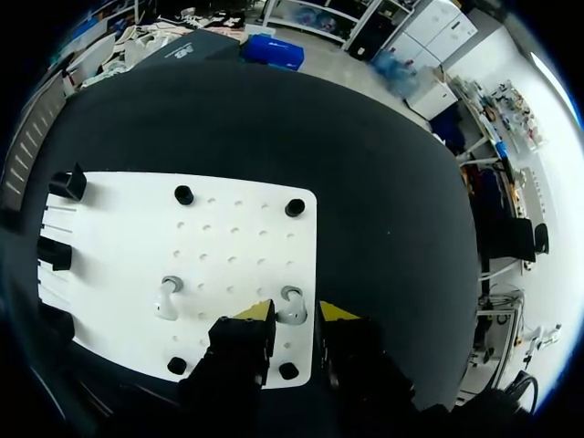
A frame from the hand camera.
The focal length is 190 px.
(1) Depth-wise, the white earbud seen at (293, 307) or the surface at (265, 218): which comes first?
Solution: white earbud seen at (293, 307)
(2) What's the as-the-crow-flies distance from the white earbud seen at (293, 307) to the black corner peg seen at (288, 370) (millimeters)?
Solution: 56
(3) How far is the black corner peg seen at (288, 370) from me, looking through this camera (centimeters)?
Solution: 10.8
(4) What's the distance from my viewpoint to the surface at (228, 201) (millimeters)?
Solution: 131
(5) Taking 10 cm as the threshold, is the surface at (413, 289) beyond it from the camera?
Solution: yes
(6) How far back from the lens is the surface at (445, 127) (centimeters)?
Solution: 162.3
